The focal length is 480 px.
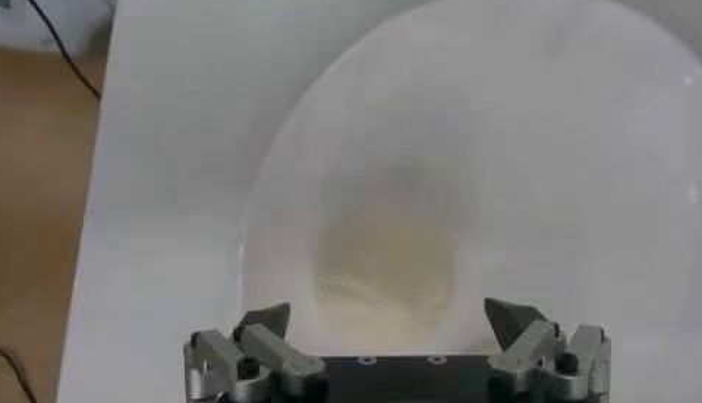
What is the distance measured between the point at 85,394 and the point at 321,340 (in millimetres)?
135

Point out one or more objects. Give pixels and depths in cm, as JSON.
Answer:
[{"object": "plate", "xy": [600, 113], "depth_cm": 27.6}]

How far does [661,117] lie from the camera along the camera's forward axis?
278 millimetres

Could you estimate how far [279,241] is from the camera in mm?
266

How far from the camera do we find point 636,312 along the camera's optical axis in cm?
29.8

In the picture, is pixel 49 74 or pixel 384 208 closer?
pixel 384 208

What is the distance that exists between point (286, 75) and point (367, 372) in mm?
168

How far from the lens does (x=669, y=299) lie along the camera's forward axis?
29.9 cm

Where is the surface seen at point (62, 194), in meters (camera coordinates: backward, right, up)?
(-0.943, -0.555, 0.014)

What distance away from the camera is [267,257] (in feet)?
0.875

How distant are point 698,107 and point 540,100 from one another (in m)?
0.098

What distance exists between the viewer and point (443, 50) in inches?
10.04

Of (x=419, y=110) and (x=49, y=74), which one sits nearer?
(x=419, y=110)

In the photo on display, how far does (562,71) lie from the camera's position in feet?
0.878

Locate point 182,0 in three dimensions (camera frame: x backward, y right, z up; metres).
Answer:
(-0.254, -0.088, 0.105)

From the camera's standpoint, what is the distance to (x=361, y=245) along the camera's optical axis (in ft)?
0.898

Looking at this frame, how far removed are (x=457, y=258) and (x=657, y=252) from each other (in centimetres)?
12.9
